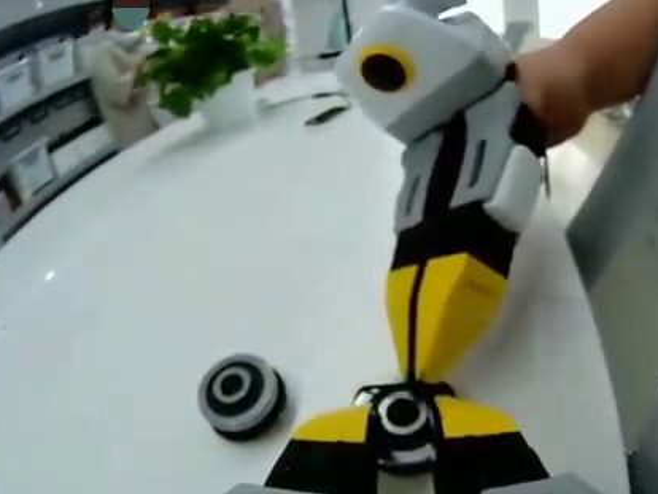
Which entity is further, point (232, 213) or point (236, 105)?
point (236, 105)

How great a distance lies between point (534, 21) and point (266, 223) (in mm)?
5083

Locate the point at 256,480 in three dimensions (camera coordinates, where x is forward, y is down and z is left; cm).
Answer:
(12.1, 10.1, 3.7)

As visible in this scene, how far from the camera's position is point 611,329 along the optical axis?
159 millimetres

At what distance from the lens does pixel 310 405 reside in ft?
0.49

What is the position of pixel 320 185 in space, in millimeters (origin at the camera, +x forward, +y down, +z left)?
(350, -64, 10)

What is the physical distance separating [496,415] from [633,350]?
0.14m

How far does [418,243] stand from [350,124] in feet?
1.46

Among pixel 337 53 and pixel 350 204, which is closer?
pixel 350 204

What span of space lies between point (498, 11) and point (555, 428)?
16.716ft

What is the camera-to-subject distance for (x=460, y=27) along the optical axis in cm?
12.2

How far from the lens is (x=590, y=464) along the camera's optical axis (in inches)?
3.32

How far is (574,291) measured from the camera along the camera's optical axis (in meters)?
0.16

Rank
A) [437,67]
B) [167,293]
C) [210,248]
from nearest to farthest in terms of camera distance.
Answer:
[437,67], [167,293], [210,248]

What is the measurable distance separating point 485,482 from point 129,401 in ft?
0.66

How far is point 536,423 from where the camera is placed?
110 mm

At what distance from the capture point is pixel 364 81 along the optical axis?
0.498ft

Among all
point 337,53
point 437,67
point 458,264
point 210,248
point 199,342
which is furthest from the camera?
point 337,53

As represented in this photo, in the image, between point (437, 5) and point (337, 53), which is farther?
point (337, 53)

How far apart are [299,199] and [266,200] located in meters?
0.04

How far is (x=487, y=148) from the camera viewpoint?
0.405ft

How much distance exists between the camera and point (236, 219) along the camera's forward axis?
0.33 metres

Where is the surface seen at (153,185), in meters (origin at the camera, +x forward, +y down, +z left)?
(0.520, -0.103, 0.307)
